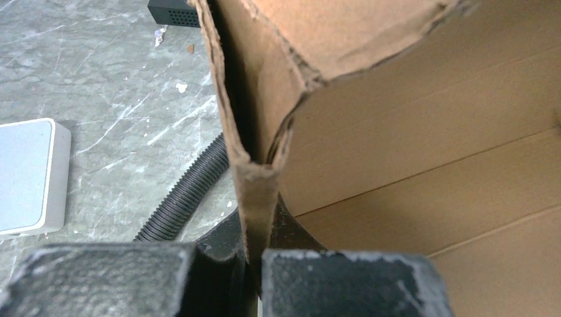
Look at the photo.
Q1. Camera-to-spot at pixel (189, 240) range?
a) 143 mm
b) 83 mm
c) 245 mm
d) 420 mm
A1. c)

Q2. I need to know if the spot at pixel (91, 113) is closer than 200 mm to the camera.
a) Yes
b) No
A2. b)

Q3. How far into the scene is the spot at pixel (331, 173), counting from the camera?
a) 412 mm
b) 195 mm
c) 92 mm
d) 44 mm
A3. b)

